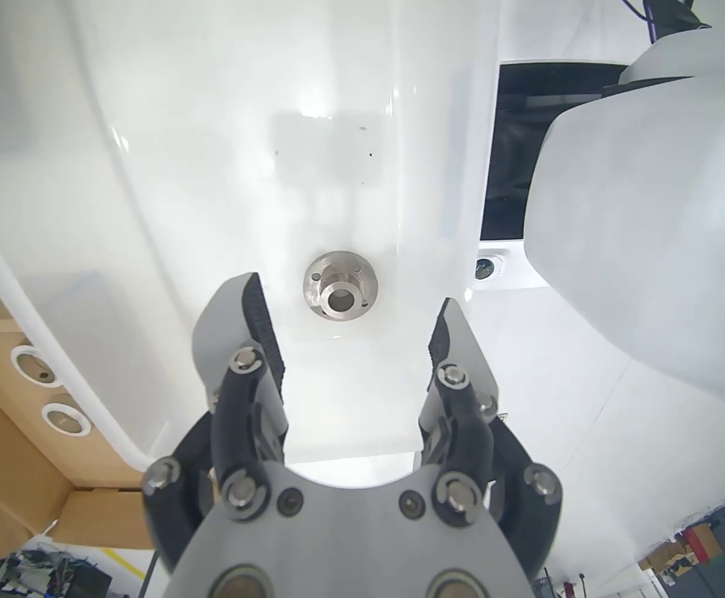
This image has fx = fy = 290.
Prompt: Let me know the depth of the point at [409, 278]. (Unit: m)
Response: It's about 0.225 m away.

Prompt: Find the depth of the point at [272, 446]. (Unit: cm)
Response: Roughly 7.5 cm.

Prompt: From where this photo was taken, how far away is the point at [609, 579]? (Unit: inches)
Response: Its depth is about 125.0 in.

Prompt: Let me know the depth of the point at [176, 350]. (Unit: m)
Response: Somewhere near 0.239 m.

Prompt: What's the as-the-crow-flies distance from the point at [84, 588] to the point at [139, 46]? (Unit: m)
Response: Straight line: 3.978 m.

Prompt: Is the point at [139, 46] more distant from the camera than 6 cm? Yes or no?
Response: yes

